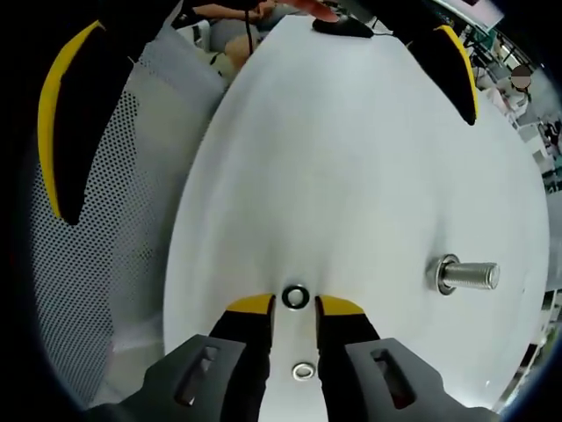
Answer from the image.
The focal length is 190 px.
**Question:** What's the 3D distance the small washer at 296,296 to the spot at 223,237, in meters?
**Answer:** 0.068 m

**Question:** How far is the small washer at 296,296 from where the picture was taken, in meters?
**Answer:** 0.122 m

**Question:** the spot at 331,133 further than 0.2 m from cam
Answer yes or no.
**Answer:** No

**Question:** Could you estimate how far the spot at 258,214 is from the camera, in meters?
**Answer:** 0.134 m

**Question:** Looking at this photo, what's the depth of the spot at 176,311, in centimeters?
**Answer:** 12.0 cm

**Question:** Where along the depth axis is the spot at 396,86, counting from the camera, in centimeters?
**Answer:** 16.2 cm

